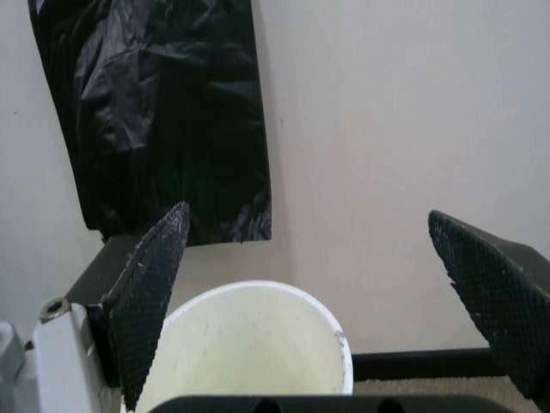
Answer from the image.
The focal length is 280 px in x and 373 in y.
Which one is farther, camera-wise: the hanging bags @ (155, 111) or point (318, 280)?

point (318, 280)

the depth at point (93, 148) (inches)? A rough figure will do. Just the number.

18

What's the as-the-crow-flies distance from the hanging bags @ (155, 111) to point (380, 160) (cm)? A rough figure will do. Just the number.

38

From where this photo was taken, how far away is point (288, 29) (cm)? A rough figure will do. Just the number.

45

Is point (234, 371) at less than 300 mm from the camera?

no

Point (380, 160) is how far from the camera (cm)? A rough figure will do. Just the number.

49

